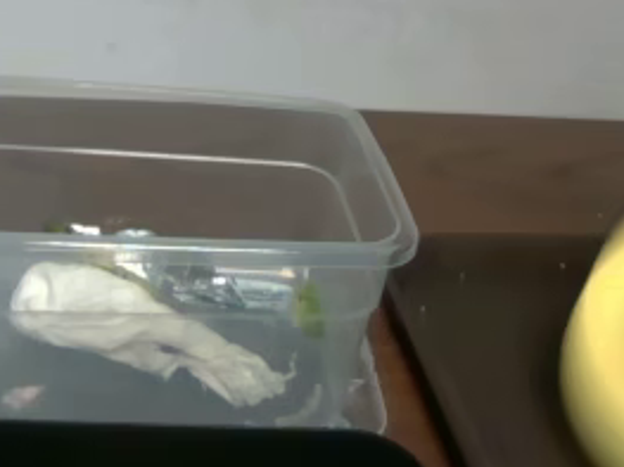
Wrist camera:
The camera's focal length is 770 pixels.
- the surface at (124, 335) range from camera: 27.7 cm
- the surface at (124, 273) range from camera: 25.7 cm
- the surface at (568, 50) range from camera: 65.1 cm
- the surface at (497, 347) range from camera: 39.2 cm
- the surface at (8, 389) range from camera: 28.8 cm
